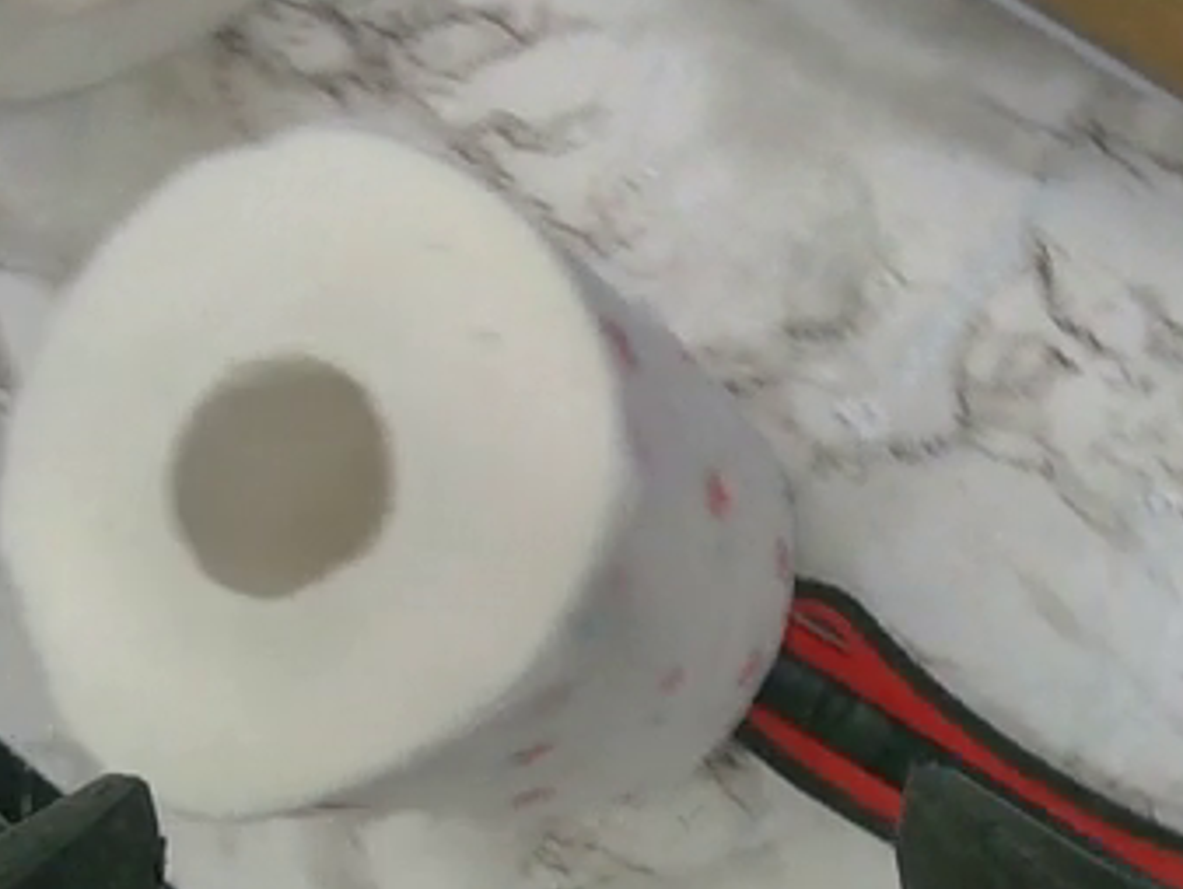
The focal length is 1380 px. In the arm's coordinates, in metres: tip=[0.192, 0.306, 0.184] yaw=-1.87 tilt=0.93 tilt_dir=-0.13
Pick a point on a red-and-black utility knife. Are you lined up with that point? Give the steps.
Red-and-black utility knife: at (845, 719)
Where the gripper would land if lowered straight down: (693, 740)
Offset right in the picture ≈ 0.028 m
Offset up in the picture ≈ 0.003 m
Picture right, in the arm's axes = (cos(yaw), sin(yaw)) = (cos(-1.87), sin(-1.87)) = (-0.295, -0.956)
Picture up, in the arm's axes = (-sin(yaw), cos(yaw)) = (0.956, -0.295)
Move = offset right × picture right + offset up × picture up = 0.028 × (-0.295, -0.956) + 0.003 × (0.956, -0.295) = (-0.005, -0.028) m
Goal = tip + move = (0.192, 0.306) + (-0.005, -0.028) = (0.187, 0.278) m
Distance to move = √((-0.005)² + (-0.028)²) = 0.028 m
Lined up (within 0.02 m)? 0.028 ≥ 0.02, so no
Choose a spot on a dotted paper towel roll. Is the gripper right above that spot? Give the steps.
Dotted paper towel roll: at (379, 523)
Where the gripper would land if lowered straight down: (693, 740)
Offset right in the picture ≈ -0.036 m
Offset up in the picture ≈ 0.037 m
Picture right, in the arm's axes = (cos(yaw), sin(yaw)) = (cos(-1.87), sin(-1.87)) = (-0.295, -0.956)
Picture up, in the arm's axes = (-sin(yaw), cos(yaw)) = (0.956, -0.295)
Move = offset right × picture right + offset up × picture up = -0.036 × (-0.295, -0.956) + 0.037 × (0.956, -0.295) = (0.046, 0.024) m
Goal = tip + move = (0.192, 0.306) + (0.046, 0.024) = (0.238, 0.330) m
Distance to move = √(0.046² + 0.024²) = 0.052 m
Lined up (within 0.02 m)? 0.052 ≥ 0.02, so no
